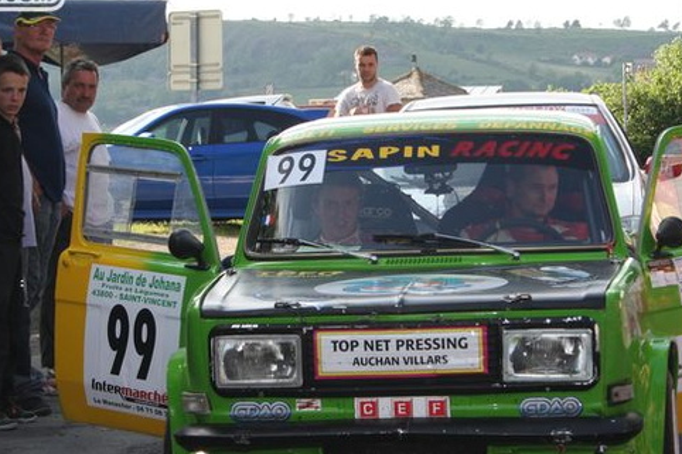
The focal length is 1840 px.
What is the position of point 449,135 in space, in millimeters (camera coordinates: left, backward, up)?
(-450, -7645, 383)

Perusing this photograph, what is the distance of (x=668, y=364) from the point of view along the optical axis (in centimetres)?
672

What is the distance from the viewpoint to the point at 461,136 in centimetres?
765

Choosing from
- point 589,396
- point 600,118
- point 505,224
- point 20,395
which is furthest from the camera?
point 600,118

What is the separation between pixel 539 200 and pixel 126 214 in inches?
74.5

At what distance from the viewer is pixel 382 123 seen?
786 cm

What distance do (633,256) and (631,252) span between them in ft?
0.16

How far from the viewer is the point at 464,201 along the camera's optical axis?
743cm

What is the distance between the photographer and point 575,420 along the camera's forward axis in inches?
243

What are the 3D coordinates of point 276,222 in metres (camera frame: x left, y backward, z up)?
(0.27, -7.59, 0.02)

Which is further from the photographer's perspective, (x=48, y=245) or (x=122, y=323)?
(x=48, y=245)

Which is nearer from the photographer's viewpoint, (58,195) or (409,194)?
(409,194)

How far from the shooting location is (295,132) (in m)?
7.98

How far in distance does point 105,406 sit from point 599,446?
2483mm

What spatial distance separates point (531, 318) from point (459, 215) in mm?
1258

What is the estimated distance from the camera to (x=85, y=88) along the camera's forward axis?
1079 cm

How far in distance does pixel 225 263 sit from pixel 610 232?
1.63 m

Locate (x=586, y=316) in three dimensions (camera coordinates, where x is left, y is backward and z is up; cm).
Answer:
(-83, -621, -30)

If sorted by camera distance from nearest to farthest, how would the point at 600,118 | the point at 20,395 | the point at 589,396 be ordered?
the point at 589,396, the point at 20,395, the point at 600,118

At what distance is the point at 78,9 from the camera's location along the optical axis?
16.3m

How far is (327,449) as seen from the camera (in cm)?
631

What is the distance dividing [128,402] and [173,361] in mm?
1068

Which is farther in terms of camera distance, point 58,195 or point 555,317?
point 58,195
